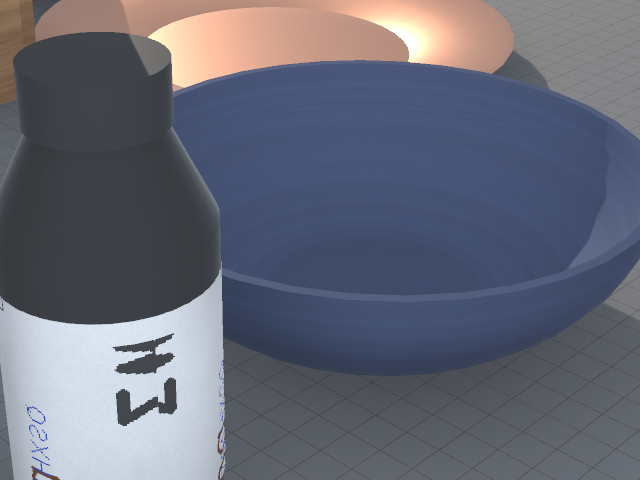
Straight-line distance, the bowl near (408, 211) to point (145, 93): 19.5 centimeters.
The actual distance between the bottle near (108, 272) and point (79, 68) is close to 3.9 centimeters.
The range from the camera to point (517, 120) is 42.3 centimeters.
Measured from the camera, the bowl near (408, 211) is 42.7 centimeters away.
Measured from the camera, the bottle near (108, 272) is 24.5 centimeters away.
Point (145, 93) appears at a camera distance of 24.2 centimeters.
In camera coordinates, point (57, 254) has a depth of 24.5 centimeters.
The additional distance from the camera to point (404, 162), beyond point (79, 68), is 19.1 centimeters.
